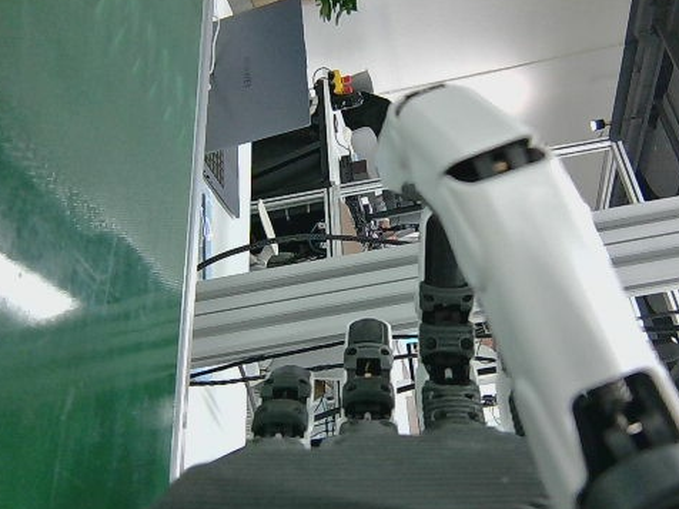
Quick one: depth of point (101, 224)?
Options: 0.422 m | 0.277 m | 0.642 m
0.277 m
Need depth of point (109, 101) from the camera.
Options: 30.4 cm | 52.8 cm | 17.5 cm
30.4 cm
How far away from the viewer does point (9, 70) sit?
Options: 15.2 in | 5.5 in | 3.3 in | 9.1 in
9.1 in
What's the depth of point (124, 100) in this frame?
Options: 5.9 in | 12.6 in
12.6 in
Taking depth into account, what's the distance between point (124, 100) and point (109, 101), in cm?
1.7 cm.
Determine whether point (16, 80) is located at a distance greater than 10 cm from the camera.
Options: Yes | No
Yes
